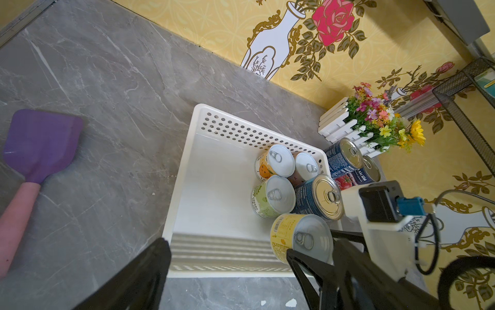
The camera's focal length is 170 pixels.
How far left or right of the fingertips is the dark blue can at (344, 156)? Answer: right: 0.244 metres
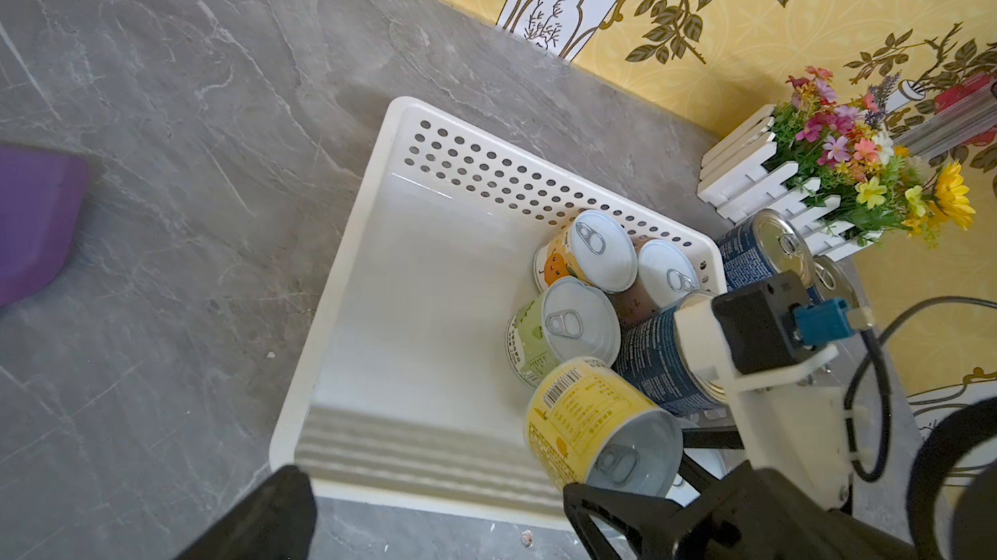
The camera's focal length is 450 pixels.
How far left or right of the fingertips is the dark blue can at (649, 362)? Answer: right: 0.103 metres
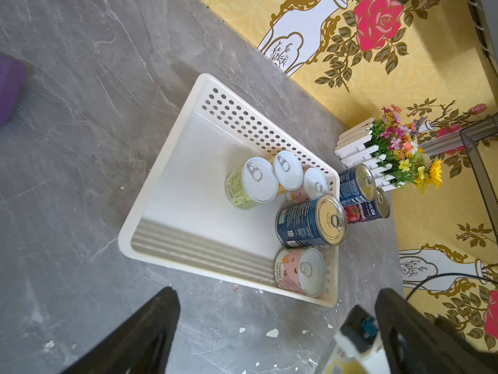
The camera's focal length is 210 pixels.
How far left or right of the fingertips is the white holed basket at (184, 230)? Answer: left: 0.135 metres
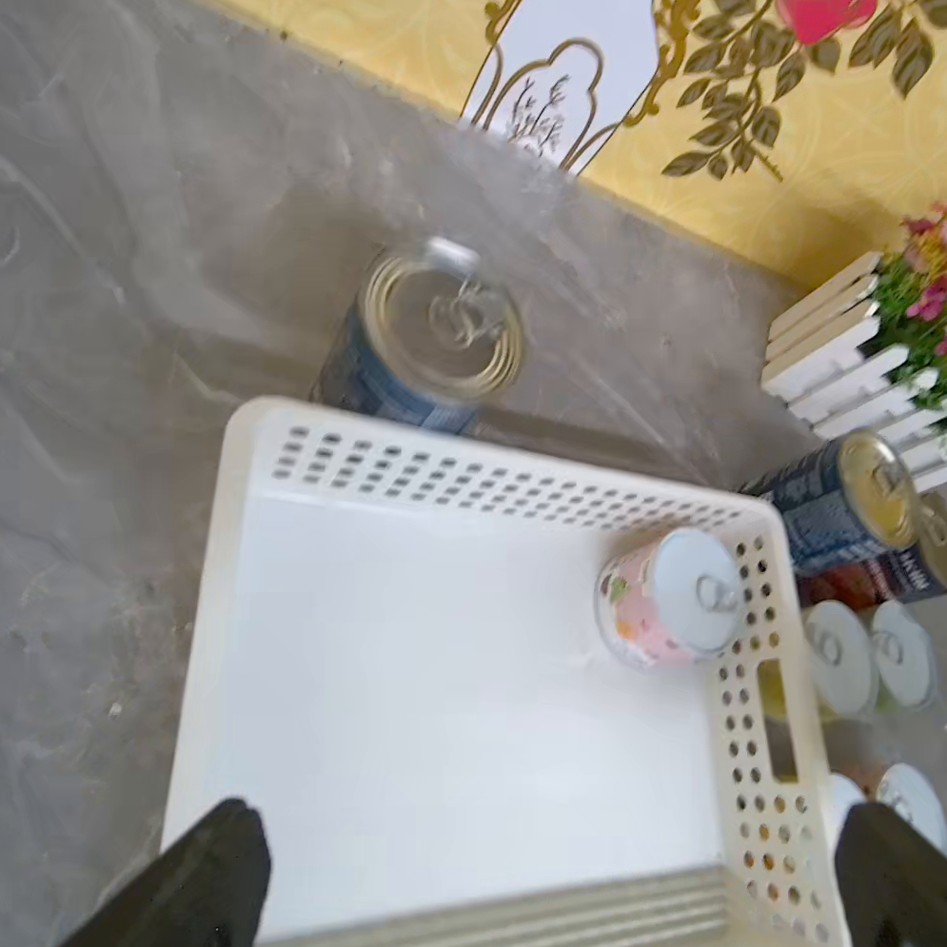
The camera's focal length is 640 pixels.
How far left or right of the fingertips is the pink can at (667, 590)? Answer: right: 0.077 metres
